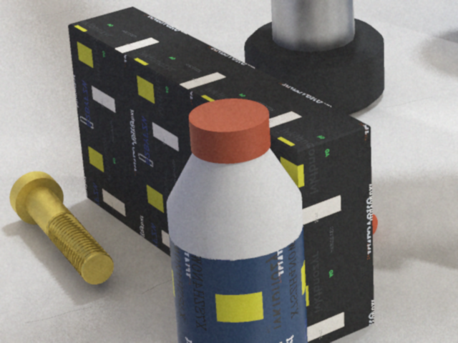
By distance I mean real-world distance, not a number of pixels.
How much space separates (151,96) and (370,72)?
196 millimetres

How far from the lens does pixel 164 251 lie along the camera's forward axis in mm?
736

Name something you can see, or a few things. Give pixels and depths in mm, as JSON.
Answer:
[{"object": "bottle", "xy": [236, 233], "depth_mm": 582}, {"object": "bolt", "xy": [59, 225], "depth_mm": 728}]

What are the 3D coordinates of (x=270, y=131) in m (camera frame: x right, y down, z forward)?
(0.017, -0.016, 0.629)

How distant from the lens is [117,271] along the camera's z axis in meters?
0.725

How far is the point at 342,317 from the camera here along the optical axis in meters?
0.659

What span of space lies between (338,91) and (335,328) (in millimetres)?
223

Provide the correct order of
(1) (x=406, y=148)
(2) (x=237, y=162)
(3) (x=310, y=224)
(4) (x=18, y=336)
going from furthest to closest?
(1) (x=406, y=148) > (4) (x=18, y=336) > (3) (x=310, y=224) > (2) (x=237, y=162)

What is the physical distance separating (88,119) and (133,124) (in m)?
0.046

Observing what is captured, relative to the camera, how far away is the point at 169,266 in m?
0.726

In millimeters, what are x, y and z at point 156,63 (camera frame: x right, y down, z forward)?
(-32, -48, 701)

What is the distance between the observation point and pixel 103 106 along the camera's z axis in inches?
29.34

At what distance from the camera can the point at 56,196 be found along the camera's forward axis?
769 mm

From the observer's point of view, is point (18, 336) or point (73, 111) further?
point (73, 111)

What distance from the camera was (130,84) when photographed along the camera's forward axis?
71.5 centimetres

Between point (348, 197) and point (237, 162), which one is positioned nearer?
point (237, 162)

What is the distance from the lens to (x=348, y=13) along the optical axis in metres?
0.860

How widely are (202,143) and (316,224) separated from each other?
74 mm
